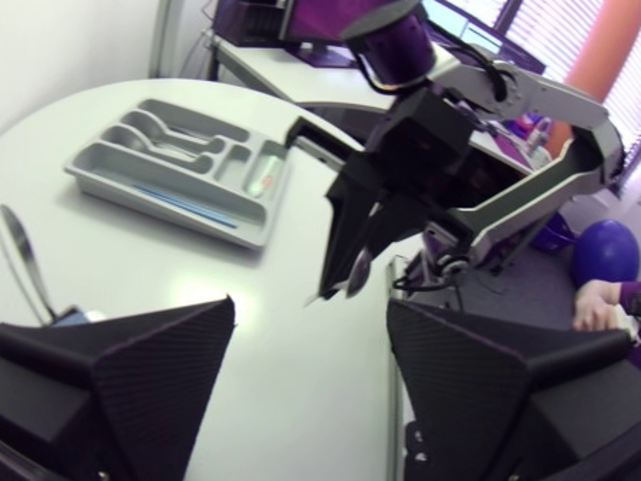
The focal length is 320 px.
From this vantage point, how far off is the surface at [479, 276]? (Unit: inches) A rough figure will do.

71 in

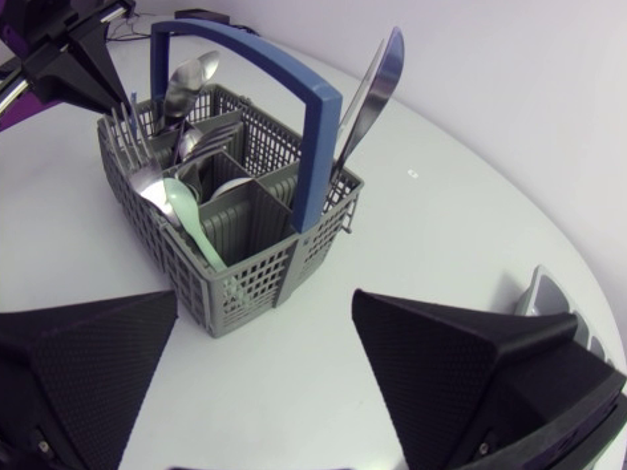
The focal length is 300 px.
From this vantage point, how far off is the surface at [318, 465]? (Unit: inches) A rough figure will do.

8 in

